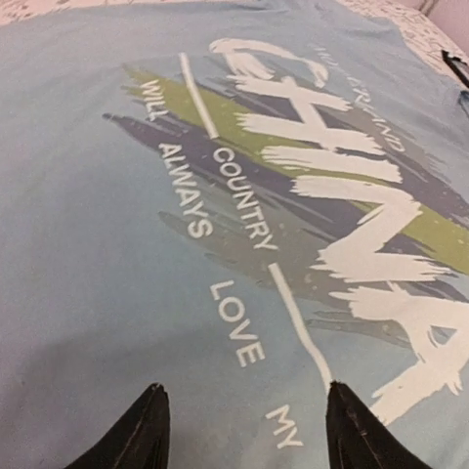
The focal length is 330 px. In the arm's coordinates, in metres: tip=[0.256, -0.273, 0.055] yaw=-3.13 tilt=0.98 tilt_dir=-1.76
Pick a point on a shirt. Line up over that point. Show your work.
Shirt: pixel (55, 195)
Where the gripper would land: (216, 398)
Error right in the picture: about -0.094 m
Error up in the picture: about 0.094 m
Picture right, in the arm's axes = (cos(yaw), sin(yaw)) = (cos(-3.13), sin(-3.13)) = (-1.000, -0.012)
Picture up, in the arm's axes = (-sin(yaw), cos(yaw)) = (0.012, -1.000)
Move = error right * picture right + error up * picture up = -0.094 * (-1.000, -0.012) + 0.094 * (0.012, -1.000) = (0.095, -0.093) m
New position = tip + move = (0.256, -0.273) + (0.095, -0.093) = (0.351, -0.366) m
Distance to move = sqrt(0.095^2 + (-0.093)^2) = 0.133 m
Already lined up (within 0.02 m)? 0.133 >= 0.02, so no
